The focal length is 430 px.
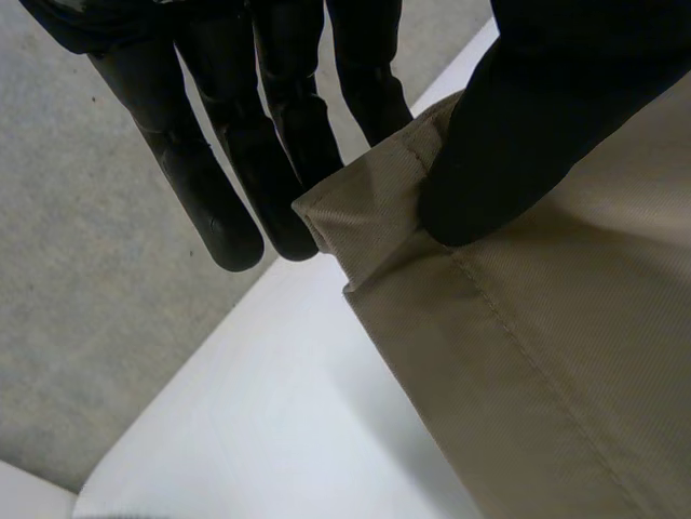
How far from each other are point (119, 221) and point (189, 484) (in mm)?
357

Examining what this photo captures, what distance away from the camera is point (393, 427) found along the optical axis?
0.255 metres

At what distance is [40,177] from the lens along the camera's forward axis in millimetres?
524

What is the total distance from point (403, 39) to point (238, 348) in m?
0.539

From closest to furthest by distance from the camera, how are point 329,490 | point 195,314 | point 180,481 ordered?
1. point 329,490
2. point 180,481
3. point 195,314

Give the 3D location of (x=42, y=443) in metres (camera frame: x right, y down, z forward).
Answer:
(-0.415, 0.247, 0.574)

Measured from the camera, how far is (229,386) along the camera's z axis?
46.0cm

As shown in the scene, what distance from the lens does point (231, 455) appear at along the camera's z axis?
36.1 cm

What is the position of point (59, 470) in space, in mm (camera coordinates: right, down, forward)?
(-400, 290, 585)

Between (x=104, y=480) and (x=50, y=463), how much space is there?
10.5 cm

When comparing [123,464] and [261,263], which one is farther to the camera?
[261,263]

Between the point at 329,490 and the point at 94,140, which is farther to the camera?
the point at 94,140

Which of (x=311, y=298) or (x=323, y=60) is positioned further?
(x=323, y=60)

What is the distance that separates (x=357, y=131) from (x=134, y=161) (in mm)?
329

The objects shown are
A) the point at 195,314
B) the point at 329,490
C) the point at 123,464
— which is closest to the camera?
the point at 329,490

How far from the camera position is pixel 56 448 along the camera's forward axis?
1.905 feet

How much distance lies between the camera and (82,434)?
1.937 ft

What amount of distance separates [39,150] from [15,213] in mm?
83

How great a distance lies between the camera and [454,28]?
70.8cm

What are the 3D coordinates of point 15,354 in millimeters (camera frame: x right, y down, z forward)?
(-429, 118, 545)

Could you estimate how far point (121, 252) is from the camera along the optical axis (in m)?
0.572

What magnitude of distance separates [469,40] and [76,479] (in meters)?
0.916

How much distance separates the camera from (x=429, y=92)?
68.6 centimetres
